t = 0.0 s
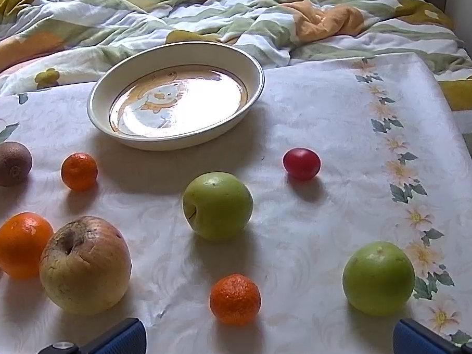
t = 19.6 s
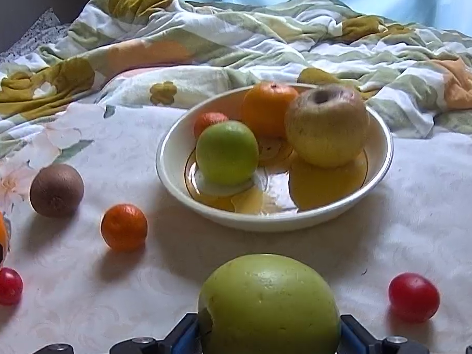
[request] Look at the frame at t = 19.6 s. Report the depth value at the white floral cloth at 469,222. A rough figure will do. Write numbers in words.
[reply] two hundred eighty-one millimetres
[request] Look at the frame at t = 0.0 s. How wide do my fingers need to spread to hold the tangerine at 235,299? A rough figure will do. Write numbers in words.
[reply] thirty-seven millimetres
